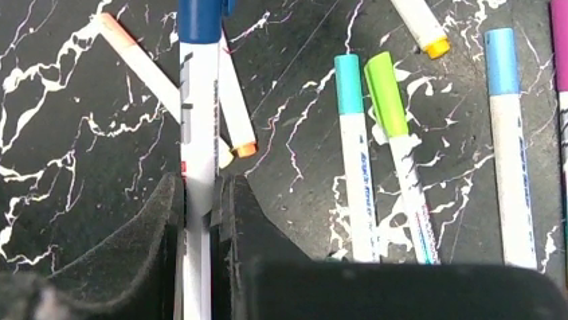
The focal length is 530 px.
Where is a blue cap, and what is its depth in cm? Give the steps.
Position in the image: (502, 67)
Edge pixels: (499, 28), (504, 94)
Size in the image = sqrt((504 - 499)^2 + (94 - 28)^2) = 66 px
Actual size ≈ 3.0 cm
Depth = focal length * actual size / size in the image = 530 * 3.0 / 66 = 24.1 cm
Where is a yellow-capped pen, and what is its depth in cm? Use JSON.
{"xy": [427, 31], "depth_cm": 25.1}
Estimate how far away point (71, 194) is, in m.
0.350
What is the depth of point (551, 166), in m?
0.241
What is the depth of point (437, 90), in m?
0.260
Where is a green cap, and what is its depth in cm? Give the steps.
Position in the image: (380, 74)
Edge pixels: (375, 57), (396, 136)
Size in the image = sqrt((396 - 375)^2 + (136 - 57)^2) = 82 px
Actual size ≈ 4.0 cm
Depth = focal length * actual size / size in the image = 530 * 4.0 / 82 = 25.9 cm
